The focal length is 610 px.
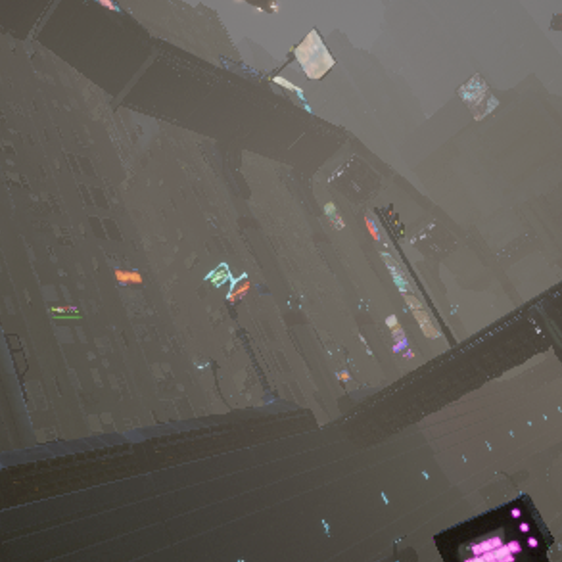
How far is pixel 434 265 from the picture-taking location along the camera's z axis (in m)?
74.9

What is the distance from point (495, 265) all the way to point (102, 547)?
59.1 m

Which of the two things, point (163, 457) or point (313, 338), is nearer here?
point (163, 457)

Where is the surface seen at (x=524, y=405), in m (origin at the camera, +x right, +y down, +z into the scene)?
(24.10, 12.42, 59.08)

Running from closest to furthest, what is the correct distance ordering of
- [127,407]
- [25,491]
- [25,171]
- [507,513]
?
[507,513], [25,491], [127,407], [25,171]

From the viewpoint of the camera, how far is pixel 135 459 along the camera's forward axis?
78.3 ft

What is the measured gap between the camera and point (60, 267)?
4032cm

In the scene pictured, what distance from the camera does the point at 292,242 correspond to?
227 ft

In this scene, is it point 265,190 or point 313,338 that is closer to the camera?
point 313,338

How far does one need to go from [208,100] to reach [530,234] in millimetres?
45828

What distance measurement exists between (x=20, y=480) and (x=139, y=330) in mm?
21962

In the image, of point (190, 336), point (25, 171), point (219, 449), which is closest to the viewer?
point (219, 449)

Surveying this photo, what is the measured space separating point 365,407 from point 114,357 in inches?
694

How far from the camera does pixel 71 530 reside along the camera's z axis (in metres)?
19.9

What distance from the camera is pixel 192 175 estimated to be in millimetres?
58111

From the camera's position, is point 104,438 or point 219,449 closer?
point 104,438

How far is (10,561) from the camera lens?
1811 cm

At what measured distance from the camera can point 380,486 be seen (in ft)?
112

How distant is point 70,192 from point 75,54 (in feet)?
32.0

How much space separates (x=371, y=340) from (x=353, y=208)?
18448mm

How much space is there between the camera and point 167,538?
73.0 feet

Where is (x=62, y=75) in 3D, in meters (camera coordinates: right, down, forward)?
(-19.29, -18.02, 56.33)

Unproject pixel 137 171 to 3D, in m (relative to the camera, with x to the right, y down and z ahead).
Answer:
(-13.92, -10.48, 61.16)
